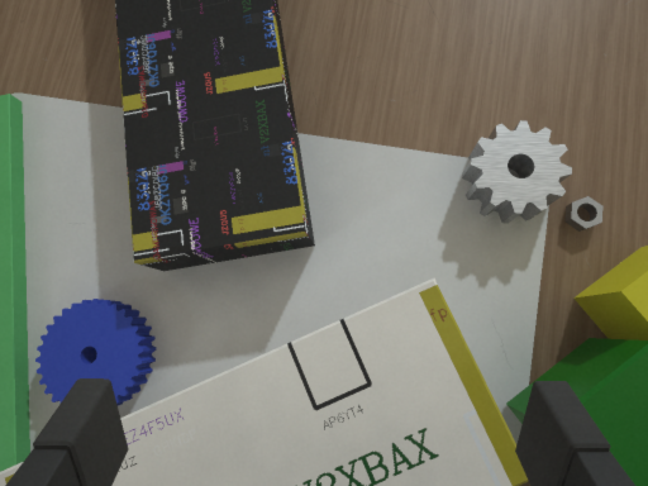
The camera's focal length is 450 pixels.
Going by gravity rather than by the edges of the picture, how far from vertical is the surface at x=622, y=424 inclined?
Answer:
90 degrees
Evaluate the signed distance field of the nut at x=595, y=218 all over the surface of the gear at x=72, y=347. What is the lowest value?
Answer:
19.5 centimetres
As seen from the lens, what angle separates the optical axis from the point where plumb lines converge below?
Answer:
12 degrees
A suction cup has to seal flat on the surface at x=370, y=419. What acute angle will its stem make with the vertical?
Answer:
0 degrees
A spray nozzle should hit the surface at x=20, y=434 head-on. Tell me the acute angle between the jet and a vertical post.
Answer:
87 degrees
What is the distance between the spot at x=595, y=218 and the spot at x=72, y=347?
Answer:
23.6 centimetres
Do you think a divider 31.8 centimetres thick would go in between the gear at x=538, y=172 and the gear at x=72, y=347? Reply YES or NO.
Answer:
NO
